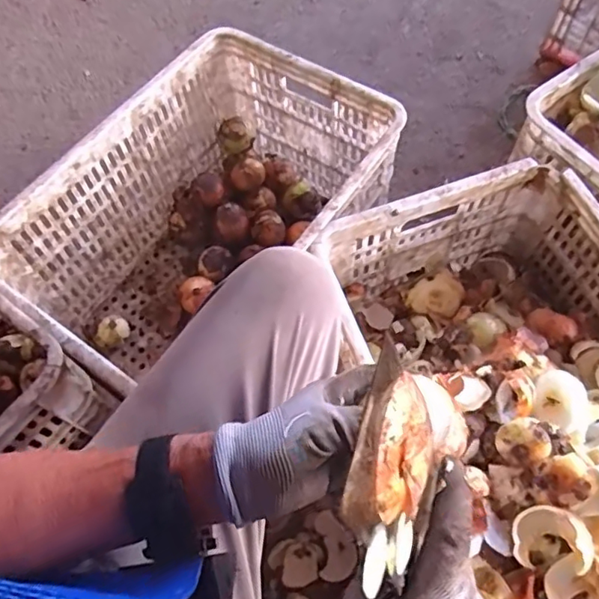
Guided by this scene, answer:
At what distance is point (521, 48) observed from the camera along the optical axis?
1243 mm

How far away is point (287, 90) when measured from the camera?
86.1 cm

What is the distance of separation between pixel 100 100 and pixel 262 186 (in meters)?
0.494

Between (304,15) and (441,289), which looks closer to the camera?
(441,289)

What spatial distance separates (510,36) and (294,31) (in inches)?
20.25

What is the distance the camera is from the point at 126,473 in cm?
34.4

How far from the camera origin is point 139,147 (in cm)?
82.8

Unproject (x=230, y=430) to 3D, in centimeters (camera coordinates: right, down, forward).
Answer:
(-4.3, 8.0, 34.3)

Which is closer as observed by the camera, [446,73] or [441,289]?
[441,289]

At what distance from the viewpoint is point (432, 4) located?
1.333 metres

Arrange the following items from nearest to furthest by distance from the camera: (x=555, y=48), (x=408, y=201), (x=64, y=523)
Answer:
(x=64, y=523)
(x=408, y=201)
(x=555, y=48)

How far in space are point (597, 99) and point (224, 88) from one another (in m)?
0.594

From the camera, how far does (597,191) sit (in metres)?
0.736

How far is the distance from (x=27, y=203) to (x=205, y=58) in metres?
0.354

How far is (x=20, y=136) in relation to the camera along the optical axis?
3.751 feet

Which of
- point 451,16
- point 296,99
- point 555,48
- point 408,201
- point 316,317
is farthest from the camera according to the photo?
point 451,16

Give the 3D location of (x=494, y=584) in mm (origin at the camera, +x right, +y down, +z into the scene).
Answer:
(191, 278, 550)

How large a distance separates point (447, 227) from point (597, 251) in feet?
0.626

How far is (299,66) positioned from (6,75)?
84.8 centimetres

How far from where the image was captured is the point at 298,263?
468mm

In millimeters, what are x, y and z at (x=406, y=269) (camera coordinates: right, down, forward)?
(165, -46, 835)

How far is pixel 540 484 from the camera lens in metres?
0.552

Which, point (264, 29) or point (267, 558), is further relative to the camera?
point (264, 29)
